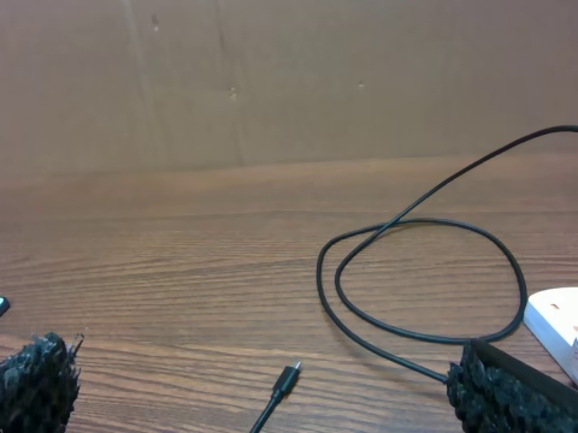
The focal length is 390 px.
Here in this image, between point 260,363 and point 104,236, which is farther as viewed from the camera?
point 104,236

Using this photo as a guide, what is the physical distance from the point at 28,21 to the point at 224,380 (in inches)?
24.63

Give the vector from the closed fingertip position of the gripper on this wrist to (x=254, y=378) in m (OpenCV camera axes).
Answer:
(-0.021, 0.088, 0.198)

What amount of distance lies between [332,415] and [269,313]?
110mm

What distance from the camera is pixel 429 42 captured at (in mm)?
531

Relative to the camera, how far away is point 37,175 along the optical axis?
2.342ft

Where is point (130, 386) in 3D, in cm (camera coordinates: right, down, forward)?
(-12.3, 13.2, 29.6)

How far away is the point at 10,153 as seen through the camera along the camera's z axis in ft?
2.294

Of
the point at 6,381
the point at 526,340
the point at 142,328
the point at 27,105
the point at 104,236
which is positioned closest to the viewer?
the point at 6,381

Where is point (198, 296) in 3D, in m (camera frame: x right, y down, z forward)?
(-0.089, 0.078, 0.378)

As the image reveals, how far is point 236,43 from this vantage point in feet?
1.845

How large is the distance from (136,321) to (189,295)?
0.054 meters

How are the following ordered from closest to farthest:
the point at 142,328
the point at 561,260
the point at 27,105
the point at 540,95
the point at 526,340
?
the point at 526,340, the point at 142,328, the point at 561,260, the point at 540,95, the point at 27,105

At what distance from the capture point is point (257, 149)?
25.04 inches

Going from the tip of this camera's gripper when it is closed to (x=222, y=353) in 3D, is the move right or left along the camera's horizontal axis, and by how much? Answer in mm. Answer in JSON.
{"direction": "left", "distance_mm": 50}

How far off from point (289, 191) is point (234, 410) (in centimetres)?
32.9

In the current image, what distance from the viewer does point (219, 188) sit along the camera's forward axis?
1.919 ft

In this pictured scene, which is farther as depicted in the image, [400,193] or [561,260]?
[400,193]

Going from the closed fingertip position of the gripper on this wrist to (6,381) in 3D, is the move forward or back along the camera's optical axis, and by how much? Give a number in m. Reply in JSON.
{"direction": "back", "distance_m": 0.027}

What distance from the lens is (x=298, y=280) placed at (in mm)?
384

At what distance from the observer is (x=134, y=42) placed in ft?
1.894

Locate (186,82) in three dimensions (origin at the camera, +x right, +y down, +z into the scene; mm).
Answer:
(-160, -208, 597)

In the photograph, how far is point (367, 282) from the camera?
37.4 centimetres

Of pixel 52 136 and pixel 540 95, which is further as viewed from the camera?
pixel 52 136

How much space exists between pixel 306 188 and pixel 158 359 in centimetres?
31.5

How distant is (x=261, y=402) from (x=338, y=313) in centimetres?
10.3

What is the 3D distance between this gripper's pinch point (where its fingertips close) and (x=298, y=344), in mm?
233
